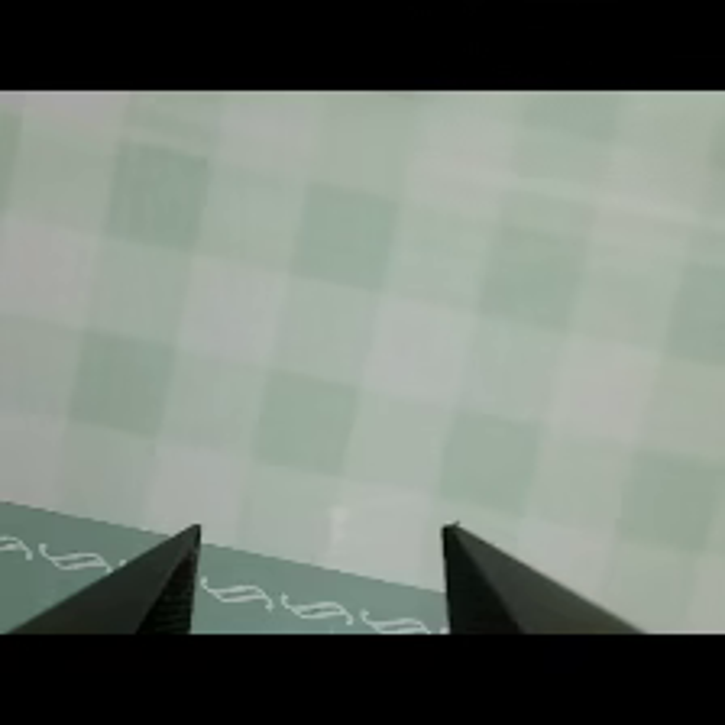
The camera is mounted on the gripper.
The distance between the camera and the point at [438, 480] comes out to thirty-two centimetres.
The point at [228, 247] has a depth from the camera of thirty-two centimetres.
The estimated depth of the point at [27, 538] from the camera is thirty-two centimetres.
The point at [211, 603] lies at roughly thirty-three centimetres from the camera.
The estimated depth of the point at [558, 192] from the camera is thirty-two centimetres.
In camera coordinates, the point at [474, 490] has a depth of thirty-two centimetres.
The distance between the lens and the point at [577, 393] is thirty-two centimetres.
